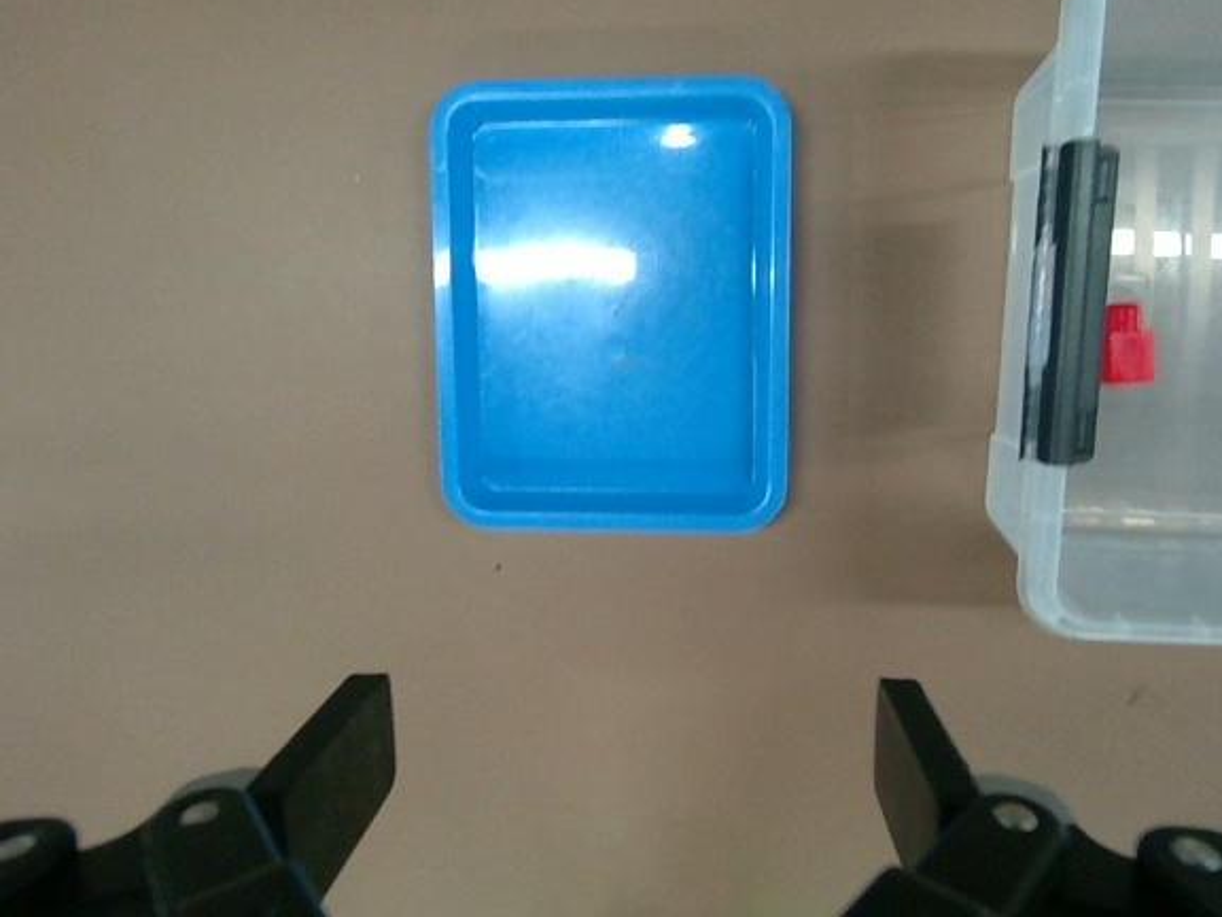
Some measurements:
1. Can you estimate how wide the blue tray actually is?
0.264 meters
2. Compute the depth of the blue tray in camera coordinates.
0.628 meters
